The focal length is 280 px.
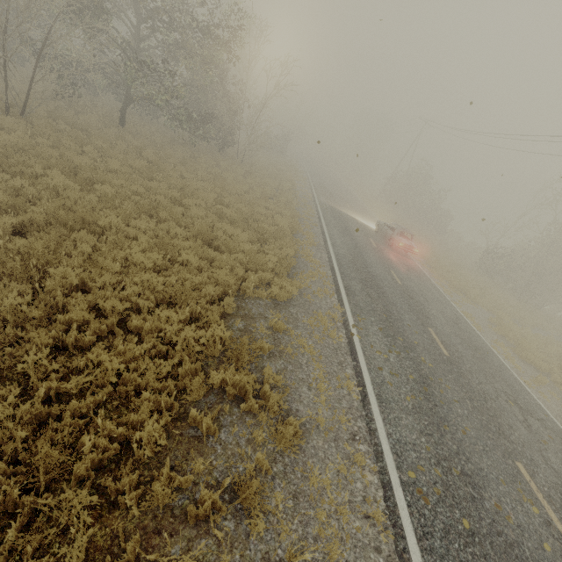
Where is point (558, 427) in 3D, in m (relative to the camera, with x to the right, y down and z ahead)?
(8.76, 4.61, 8.86)

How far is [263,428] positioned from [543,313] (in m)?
27.5

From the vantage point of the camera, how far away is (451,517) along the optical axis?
4848mm

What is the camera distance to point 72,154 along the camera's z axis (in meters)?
10.9

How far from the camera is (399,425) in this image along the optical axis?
6.19 metres

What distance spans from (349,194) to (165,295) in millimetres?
33205

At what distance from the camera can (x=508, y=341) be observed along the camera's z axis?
562 inches

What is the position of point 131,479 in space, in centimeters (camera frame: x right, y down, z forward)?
(-198, 262, 372)

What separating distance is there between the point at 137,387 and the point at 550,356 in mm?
19250

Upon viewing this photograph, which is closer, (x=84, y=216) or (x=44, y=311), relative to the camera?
(x=44, y=311)

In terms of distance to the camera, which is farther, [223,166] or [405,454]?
[223,166]

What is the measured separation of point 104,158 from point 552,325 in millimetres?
30277

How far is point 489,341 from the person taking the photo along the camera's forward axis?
13.1 metres

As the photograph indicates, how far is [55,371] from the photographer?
4.68 metres

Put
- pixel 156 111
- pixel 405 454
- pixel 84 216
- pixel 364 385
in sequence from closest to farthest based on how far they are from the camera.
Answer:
pixel 405 454 → pixel 364 385 → pixel 84 216 → pixel 156 111

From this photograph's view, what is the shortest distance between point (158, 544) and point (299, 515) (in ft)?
6.38

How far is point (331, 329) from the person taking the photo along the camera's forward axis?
864 cm

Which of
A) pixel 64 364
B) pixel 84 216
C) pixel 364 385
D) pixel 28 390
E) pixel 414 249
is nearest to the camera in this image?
pixel 28 390

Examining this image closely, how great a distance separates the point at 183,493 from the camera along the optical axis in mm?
3871

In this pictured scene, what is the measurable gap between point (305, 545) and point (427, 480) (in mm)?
2795

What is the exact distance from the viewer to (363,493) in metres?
4.80

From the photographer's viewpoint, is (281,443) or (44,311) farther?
(44,311)

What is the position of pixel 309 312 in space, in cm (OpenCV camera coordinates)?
(91, 100, 898)
